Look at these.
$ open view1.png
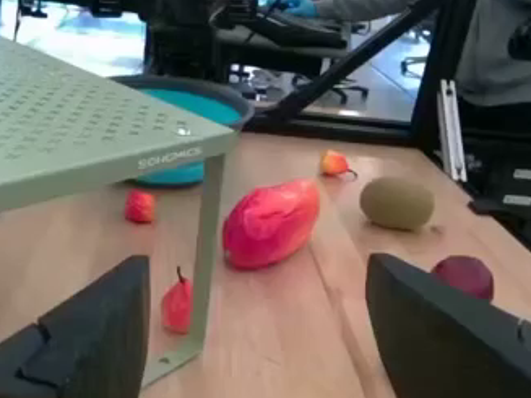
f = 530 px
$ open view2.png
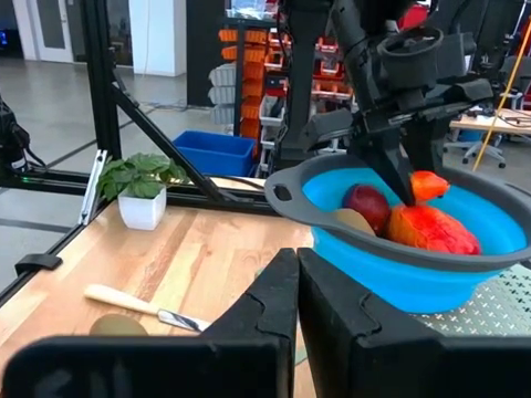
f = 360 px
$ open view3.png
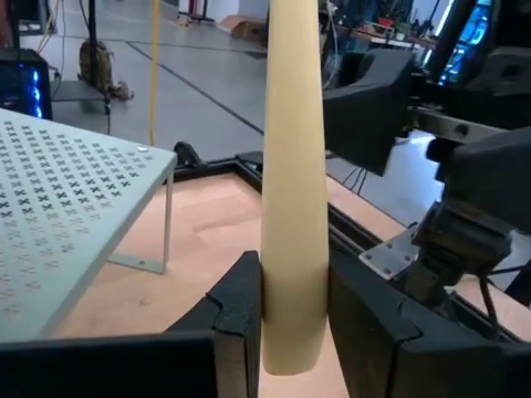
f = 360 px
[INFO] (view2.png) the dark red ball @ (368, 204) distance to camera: 35.4 cm.
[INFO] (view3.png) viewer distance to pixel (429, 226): 42.2 cm.
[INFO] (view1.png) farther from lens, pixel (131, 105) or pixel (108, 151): Pixel (131, 105).
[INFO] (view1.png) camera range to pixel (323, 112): 82.9 cm.
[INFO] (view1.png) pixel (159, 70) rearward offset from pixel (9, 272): 36.3 cm.
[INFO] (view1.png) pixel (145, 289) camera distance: 9.4 cm.
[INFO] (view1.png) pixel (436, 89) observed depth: 77.5 cm.
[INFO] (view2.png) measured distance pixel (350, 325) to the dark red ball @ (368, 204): 30.5 cm.
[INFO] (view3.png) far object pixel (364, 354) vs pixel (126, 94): Pixel (126, 94).
